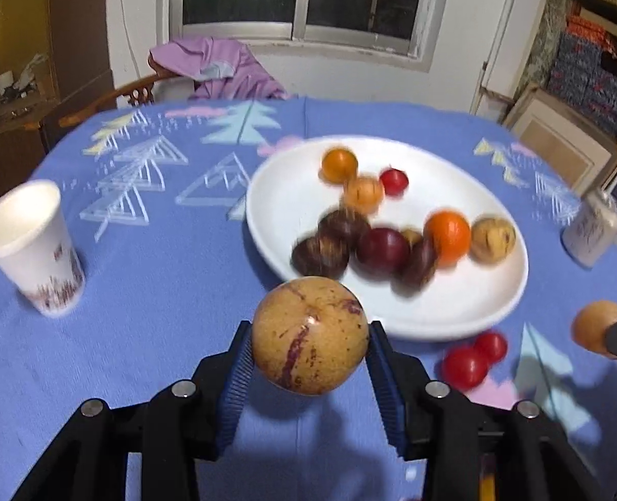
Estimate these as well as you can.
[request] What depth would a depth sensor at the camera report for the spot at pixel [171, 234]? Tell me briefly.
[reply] Looks like 259 mm.
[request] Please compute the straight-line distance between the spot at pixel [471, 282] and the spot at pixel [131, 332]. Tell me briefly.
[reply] 270 mm
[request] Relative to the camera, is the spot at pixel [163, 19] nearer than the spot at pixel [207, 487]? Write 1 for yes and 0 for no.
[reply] 0
